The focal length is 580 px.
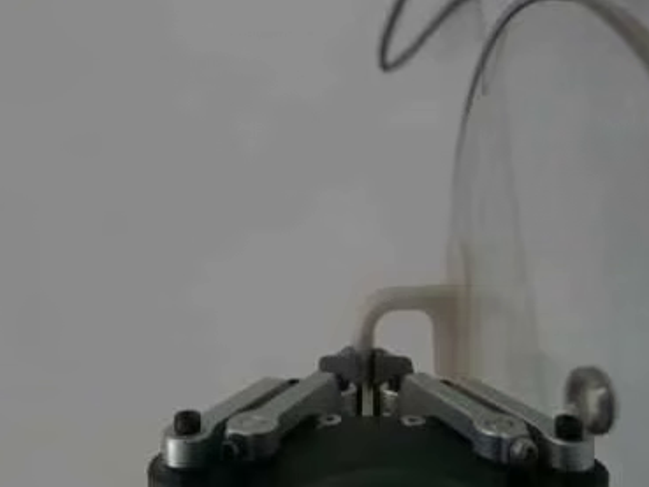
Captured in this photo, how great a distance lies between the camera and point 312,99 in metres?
0.55

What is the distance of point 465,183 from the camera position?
1.766ft

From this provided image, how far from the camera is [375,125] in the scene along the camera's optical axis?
0.55 meters

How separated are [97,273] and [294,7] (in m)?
0.31

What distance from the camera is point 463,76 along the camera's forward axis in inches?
21.46

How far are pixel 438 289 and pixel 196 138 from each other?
0.27 metres

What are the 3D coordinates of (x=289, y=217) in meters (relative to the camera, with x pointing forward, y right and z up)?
(0.544, -0.033, 0.025)

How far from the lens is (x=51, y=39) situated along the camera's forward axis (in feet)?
1.83

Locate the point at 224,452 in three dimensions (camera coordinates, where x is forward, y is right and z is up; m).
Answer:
(0.152, -0.026, -0.054)

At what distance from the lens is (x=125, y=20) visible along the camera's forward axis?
0.56 metres

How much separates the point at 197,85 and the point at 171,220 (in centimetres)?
13.2

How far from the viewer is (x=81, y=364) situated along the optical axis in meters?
0.54

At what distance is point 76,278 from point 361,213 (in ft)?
0.90

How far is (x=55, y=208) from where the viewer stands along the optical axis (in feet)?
1.80

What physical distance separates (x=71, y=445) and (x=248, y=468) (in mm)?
462

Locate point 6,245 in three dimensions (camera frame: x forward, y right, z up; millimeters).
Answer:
(546, -300, -2)

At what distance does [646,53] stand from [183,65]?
1.335 feet

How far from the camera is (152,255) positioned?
1.781 feet
